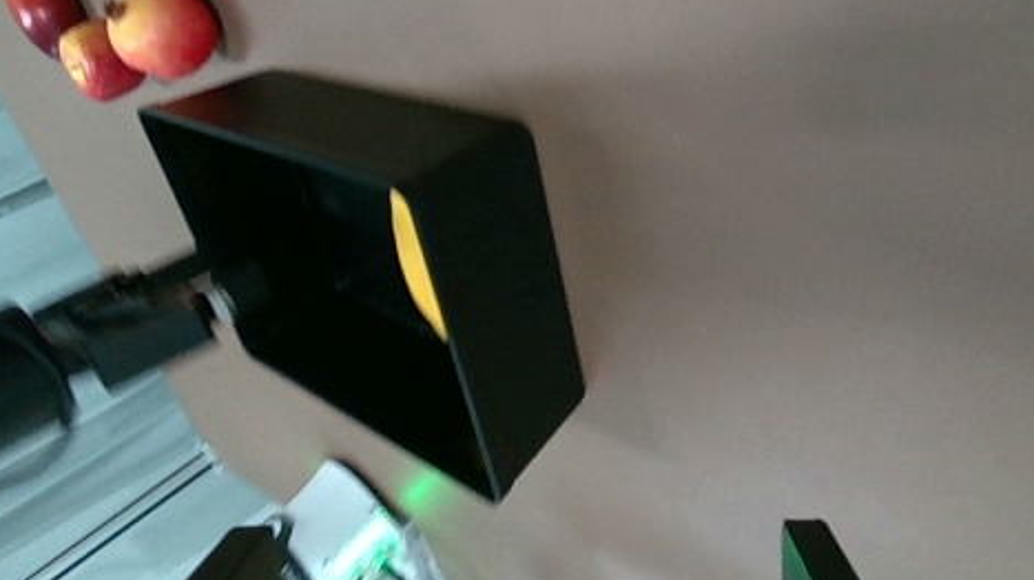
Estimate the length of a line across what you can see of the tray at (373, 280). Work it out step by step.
Physical size ~ 31.8 cm
Edge pixels: (314, 79), (499, 498)
Size in pixels = sqrt((499 - 314)**2 + (498 - 79)**2) = 458 px
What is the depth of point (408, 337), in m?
0.72
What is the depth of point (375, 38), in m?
0.56
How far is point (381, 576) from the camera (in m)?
1.00
